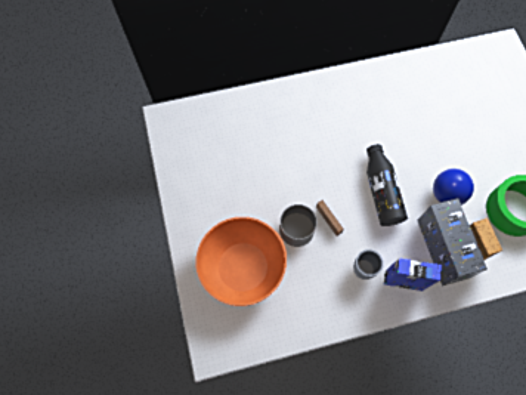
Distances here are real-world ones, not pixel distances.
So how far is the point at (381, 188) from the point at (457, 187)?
around 125mm
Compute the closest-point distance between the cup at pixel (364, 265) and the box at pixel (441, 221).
around 98mm
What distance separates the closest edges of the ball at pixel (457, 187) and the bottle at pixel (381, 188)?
around 57mm
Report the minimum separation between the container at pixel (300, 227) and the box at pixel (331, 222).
around 20mm
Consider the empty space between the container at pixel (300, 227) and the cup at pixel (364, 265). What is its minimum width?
around 80mm
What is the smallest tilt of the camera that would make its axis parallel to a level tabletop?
around 69°
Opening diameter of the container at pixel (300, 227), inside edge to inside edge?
around 60mm
